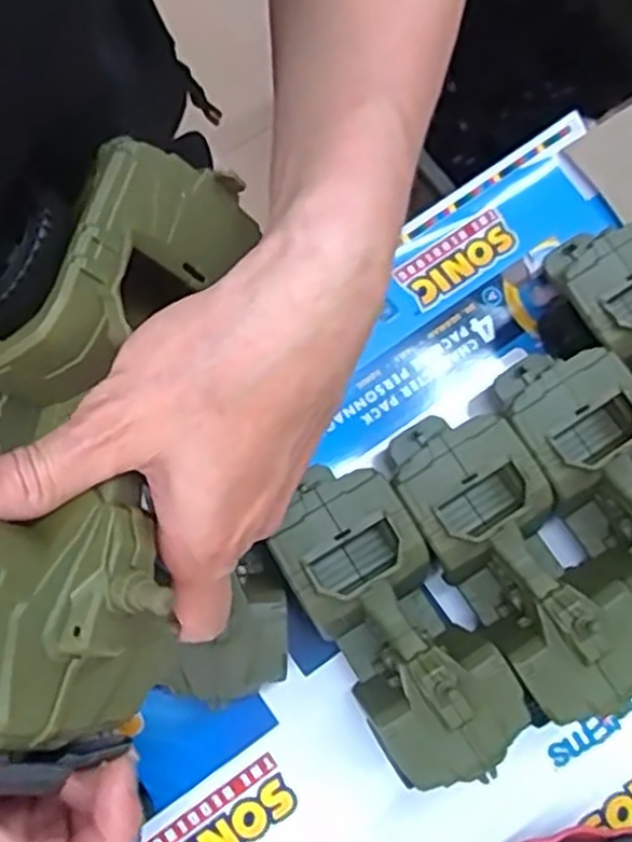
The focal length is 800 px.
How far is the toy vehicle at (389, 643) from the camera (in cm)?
46.6
